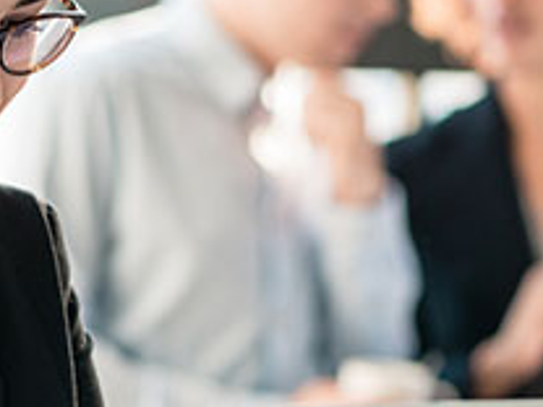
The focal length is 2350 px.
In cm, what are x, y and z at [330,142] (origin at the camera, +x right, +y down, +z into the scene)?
(8, -8, 319)

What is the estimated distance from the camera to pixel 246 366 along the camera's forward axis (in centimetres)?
299

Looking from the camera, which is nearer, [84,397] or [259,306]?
[84,397]

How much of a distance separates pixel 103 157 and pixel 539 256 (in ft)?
2.40

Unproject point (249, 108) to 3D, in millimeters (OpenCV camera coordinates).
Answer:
(-29, -124, 3062)

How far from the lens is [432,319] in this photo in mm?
3273

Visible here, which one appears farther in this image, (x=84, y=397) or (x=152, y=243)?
(x=152, y=243)

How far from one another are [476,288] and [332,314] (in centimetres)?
25

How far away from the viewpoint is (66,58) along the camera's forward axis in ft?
9.66

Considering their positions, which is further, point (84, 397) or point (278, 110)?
point (278, 110)

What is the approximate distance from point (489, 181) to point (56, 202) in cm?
71

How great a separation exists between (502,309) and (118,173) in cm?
66

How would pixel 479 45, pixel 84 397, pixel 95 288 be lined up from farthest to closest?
pixel 479 45, pixel 95 288, pixel 84 397

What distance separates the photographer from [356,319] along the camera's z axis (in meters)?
3.16

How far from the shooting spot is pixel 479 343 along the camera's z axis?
3279mm

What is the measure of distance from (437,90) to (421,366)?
1.87 ft

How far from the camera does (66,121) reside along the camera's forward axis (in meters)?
2.89

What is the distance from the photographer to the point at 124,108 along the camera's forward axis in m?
2.92

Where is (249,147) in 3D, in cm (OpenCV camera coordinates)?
(-3, -7, 308)

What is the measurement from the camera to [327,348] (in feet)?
10.3

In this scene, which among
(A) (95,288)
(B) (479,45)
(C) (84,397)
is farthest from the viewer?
(B) (479,45)

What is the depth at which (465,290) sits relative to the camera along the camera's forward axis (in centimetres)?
329

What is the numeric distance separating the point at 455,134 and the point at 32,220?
1506mm
